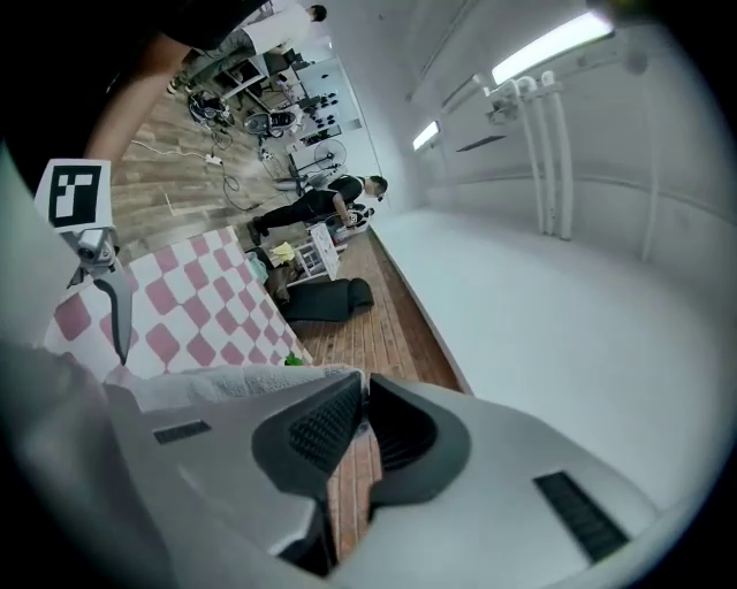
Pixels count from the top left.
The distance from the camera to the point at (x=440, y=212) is 2969 millimeters.
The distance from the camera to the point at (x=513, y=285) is 759 millimeters.
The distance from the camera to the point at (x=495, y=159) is 1671 millimeters.
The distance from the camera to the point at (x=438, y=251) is 1432 millimeters.
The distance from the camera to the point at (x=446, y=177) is 3017 millimeters.
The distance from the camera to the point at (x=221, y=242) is 521 millimeters.
